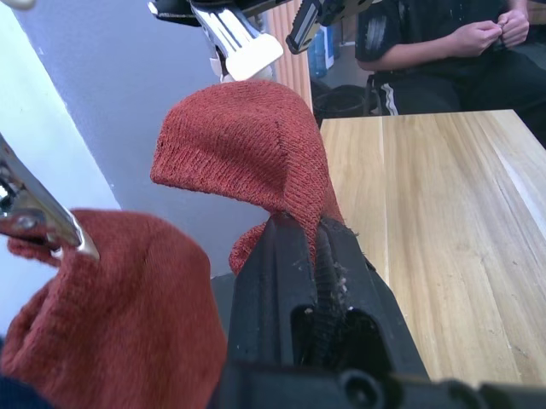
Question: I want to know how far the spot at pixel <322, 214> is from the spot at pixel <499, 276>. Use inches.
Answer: ~13.2 in

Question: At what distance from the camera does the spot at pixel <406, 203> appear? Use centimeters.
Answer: ~44.4 cm

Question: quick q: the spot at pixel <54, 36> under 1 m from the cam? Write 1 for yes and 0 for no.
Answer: 1

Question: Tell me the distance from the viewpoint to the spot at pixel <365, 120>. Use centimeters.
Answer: ~64.2 cm

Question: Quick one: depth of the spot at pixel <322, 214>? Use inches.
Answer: ~3.5 in

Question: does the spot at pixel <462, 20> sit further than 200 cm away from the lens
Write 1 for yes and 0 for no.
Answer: 0

